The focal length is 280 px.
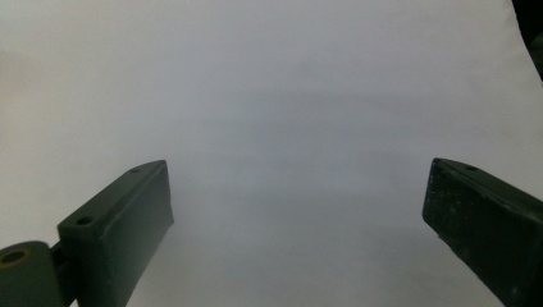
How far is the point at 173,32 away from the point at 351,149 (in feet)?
0.523

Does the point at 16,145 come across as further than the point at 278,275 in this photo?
Yes

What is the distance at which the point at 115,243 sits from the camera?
0.211 feet

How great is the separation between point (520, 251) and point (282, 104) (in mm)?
125

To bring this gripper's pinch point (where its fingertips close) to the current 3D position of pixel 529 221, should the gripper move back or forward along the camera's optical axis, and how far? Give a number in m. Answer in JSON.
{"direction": "back", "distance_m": 0.052}

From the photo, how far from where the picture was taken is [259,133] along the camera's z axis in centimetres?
15.6

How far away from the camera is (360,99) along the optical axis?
163 mm

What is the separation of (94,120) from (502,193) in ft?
0.653

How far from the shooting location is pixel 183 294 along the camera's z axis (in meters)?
0.118

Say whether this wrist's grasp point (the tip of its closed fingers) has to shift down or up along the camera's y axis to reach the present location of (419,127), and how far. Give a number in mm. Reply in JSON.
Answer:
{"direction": "up", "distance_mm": 21}

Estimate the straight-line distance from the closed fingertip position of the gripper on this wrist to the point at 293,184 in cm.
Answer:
2.8

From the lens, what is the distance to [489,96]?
0.156 metres

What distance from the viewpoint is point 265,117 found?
162 millimetres

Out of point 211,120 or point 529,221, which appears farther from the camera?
point 211,120

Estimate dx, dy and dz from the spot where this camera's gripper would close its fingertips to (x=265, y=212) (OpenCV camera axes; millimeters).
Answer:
(-11, 22, 21)

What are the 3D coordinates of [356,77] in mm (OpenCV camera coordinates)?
(53, -47, 171)

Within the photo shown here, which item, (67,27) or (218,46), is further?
(67,27)

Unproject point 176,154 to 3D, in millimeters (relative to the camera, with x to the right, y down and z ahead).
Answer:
(-53, 1, 154)

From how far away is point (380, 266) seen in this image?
117 millimetres

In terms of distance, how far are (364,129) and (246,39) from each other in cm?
10.8

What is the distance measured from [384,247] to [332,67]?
0.112 m

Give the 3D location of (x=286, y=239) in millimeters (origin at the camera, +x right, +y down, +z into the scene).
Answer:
(7, 39, 126)

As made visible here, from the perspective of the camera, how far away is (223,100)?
17.1cm

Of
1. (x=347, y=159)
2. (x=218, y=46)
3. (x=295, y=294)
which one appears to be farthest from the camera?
(x=218, y=46)

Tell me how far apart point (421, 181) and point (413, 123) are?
0.112ft

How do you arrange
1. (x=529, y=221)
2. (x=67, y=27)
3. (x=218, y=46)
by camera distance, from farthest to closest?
1. (x=67, y=27)
2. (x=218, y=46)
3. (x=529, y=221)

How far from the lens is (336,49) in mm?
186
